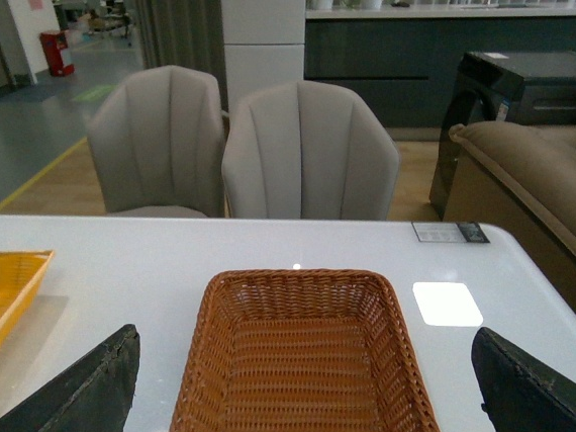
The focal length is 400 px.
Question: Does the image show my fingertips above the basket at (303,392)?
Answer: yes

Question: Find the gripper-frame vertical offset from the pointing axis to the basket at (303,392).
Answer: 30.1 cm down

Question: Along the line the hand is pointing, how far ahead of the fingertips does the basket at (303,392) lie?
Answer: 23.7 cm

